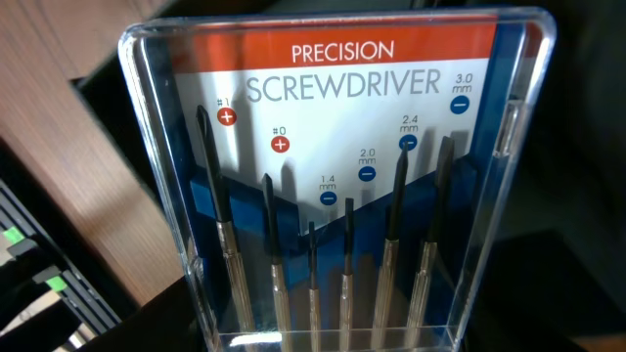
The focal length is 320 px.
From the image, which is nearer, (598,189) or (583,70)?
(583,70)

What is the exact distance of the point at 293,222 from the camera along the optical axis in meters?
0.070

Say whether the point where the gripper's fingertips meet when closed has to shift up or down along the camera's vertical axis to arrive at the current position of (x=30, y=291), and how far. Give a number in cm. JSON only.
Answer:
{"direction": "down", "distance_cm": 8.3}

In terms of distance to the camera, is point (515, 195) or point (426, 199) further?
point (515, 195)

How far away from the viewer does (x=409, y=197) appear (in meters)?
0.066

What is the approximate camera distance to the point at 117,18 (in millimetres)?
214

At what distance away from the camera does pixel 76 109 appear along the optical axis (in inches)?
9.99

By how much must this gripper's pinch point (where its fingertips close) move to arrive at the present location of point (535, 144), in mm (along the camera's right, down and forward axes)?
(126, -52, 81)

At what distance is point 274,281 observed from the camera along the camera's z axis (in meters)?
0.076

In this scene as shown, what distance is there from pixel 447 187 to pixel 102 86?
161 millimetres

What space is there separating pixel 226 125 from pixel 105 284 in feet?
1.155

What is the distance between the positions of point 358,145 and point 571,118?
168 millimetres

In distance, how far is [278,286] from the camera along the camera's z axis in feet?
0.252

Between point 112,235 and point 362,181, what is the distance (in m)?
0.320

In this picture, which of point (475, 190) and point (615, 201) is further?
point (615, 201)

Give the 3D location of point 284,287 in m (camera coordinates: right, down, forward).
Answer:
(-0.006, 0.028, 0.077)

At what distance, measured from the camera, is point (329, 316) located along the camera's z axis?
0.081 meters

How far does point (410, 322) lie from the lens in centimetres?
8.0

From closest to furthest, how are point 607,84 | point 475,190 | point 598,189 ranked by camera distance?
1. point 475,190
2. point 607,84
3. point 598,189

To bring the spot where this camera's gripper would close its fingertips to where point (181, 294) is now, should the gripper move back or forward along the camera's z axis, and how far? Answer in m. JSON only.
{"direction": "back", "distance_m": 0.017}

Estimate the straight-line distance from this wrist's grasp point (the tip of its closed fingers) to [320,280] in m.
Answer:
0.021

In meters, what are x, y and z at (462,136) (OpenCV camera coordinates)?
(0.030, -0.007, 0.061)

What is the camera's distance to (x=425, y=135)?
61 mm

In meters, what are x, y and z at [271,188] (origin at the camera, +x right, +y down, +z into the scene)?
(-0.008, 0.003, 0.066)

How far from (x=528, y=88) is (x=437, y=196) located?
0.025 meters

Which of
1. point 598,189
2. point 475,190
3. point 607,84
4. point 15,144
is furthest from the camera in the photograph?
point 15,144

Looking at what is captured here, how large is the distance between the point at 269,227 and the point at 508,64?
0.055m
